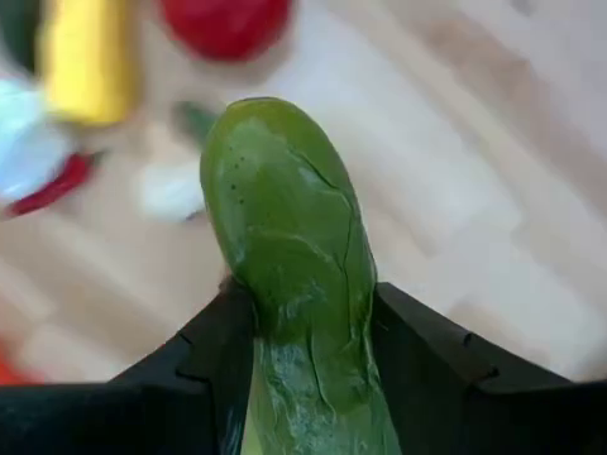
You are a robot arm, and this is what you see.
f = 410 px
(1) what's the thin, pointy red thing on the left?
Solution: a red chili
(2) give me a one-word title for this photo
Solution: gripping
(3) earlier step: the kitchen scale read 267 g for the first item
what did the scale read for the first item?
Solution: 267 g
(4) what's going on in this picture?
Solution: a black gripper is holding a long green object above a light wooden surface with blurry, colorful items scattered on it.
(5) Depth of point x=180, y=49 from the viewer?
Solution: About 23 centimeters.
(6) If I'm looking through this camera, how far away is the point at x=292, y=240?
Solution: About 9 centimeters.
